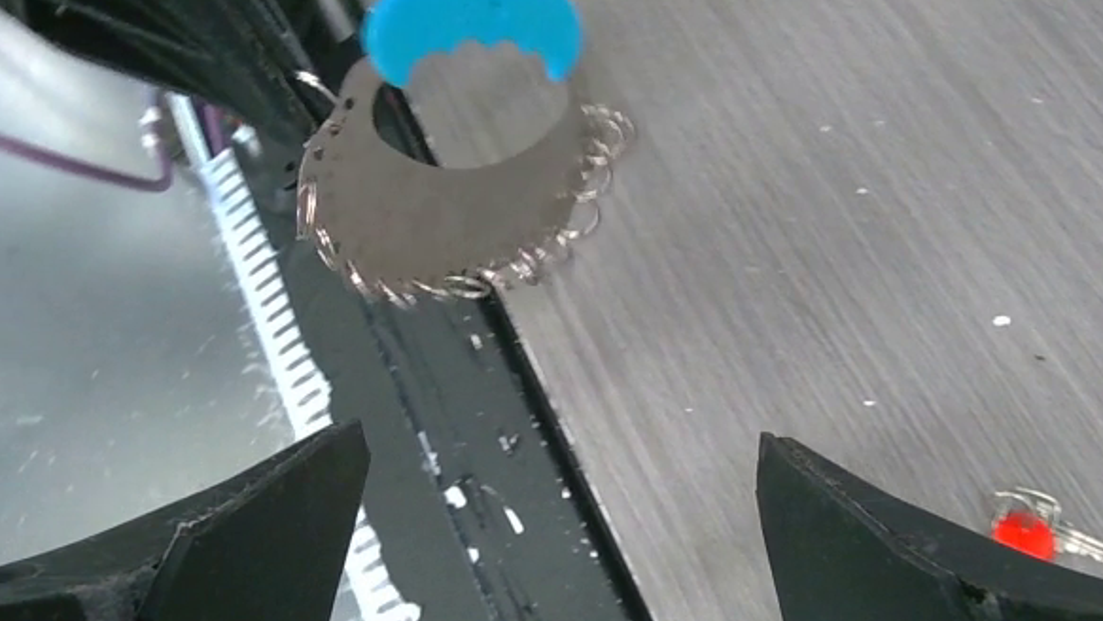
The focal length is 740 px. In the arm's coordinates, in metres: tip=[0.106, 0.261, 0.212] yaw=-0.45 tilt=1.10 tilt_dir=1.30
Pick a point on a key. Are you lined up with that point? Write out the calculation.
Key: pixel (1022, 525)
Going straight down, the gripper lands at: (713, 484)
Gap right in the image: about 0.121 m
Gap up in the image: about -0.017 m
Image right, in the arm's axes = (cos(yaw), sin(yaw)) = (cos(-0.45), sin(-0.45)) = (0.900, -0.435)
Image up, in the arm's axes = (-sin(yaw), cos(yaw)) = (0.435, 0.900)
Move = gap right * image right + gap up * image up = 0.121 * (0.900, -0.435) + (-0.017) * (0.435, 0.900) = (0.102, -0.068) m
New position = tip + move = (0.106, 0.261) + (0.102, -0.068) = (0.208, 0.193) m
Distance to move = sqrt(0.102^2 + (-0.068)^2) = 0.123 m
Lined up (within 0.02 m)? 0.123 >= 0.02, so no
